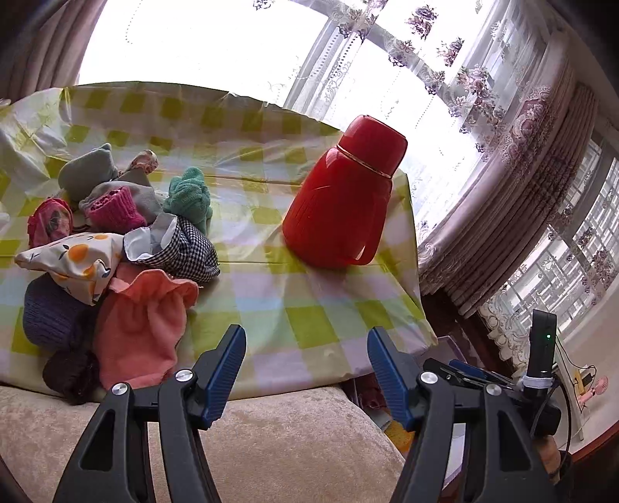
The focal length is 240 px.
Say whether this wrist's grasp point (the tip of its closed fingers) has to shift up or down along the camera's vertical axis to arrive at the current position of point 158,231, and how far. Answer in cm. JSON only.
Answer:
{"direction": "up", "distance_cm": 7.2}

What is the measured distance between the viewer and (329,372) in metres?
0.24

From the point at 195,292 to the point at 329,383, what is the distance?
0.560 ft

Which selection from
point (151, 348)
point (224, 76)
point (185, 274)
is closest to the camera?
point (151, 348)

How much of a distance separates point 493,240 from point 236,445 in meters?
1.94

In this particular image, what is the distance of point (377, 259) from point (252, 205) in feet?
0.86

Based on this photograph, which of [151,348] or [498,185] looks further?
[498,185]

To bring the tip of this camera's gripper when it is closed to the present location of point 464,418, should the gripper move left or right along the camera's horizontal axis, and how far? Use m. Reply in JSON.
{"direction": "right", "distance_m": 0.055}

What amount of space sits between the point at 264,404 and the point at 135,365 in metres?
0.12

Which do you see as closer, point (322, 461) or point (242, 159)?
point (322, 461)

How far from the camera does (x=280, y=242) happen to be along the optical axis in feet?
1.23

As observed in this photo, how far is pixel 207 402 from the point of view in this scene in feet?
0.21

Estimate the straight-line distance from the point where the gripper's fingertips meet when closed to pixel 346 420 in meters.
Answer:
0.11

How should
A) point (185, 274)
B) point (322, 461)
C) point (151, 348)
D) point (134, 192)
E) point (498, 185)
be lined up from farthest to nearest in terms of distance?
point (498, 185) > point (134, 192) > point (185, 274) > point (151, 348) > point (322, 461)

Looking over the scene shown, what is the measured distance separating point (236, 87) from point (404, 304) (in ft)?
2.37

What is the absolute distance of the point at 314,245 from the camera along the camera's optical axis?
34.1 centimetres

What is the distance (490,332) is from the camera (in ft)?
4.96

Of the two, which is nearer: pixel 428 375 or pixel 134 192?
pixel 428 375

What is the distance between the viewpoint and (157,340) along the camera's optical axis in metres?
0.16

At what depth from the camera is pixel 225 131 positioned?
1.651ft

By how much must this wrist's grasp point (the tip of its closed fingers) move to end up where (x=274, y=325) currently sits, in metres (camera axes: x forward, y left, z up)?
(0.131, 0.035, -0.031)

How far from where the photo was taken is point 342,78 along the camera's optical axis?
1.798 feet

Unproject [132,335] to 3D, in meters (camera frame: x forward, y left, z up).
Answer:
(0.162, 0.151, -0.060)

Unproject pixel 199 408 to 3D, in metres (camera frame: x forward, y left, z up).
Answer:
(0.061, 0.034, -0.045)

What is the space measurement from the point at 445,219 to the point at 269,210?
3.677 feet

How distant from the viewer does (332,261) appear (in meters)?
0.36

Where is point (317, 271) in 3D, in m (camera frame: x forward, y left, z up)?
(0.359, -0.018, -0.007)
